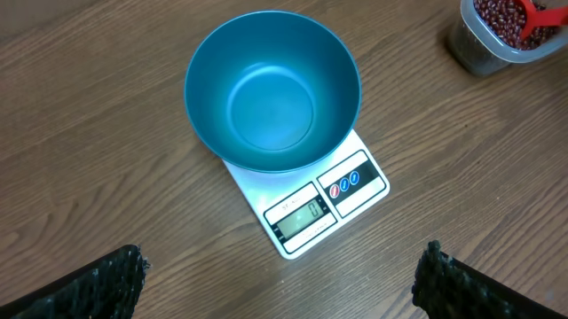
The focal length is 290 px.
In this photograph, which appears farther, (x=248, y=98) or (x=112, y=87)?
(x=112, y=87)

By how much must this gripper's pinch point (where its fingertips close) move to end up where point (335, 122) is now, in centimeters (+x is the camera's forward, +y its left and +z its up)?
(21.9, -5.5, 7.4)

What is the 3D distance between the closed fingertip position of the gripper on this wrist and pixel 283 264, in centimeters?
25.0

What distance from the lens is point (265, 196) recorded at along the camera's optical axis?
12.83 inches

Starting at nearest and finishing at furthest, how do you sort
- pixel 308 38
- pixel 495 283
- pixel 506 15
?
pixel 495 283 → pixel 308 38 → pixel 506 15

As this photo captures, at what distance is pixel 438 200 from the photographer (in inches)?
14.07

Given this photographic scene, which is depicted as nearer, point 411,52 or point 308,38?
point 308,38

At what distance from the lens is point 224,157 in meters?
0.254

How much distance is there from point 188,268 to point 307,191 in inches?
6.29

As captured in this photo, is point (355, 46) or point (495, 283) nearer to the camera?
point (495, 283)

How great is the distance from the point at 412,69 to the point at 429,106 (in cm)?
5.9

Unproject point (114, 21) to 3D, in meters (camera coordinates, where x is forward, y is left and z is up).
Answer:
(0.401, 0.239, 0.195)

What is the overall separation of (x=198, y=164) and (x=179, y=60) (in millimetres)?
149

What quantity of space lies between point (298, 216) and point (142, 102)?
0.248m

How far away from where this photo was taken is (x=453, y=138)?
0.379 m

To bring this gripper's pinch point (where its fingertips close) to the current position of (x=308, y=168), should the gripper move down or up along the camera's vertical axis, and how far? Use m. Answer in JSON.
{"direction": "up", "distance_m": 0.024}

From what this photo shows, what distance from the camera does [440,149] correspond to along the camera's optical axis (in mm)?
374

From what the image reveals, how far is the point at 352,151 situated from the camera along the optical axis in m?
0.345

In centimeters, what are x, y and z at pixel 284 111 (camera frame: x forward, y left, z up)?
(33.9, 0.1, 5.7)

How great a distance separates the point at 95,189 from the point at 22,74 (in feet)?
0.626

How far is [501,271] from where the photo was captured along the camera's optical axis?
34.0 cm

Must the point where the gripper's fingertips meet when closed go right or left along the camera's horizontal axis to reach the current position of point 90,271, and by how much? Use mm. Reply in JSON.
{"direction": "left", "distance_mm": 48}

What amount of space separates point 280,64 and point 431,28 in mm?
248

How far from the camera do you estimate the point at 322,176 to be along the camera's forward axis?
0.335 m

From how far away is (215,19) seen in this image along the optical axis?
16.10 inches

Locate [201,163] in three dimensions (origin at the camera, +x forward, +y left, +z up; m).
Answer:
(0.355, 0.104, -0.004)

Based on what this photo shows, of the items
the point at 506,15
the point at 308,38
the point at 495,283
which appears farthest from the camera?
the point at 506,15
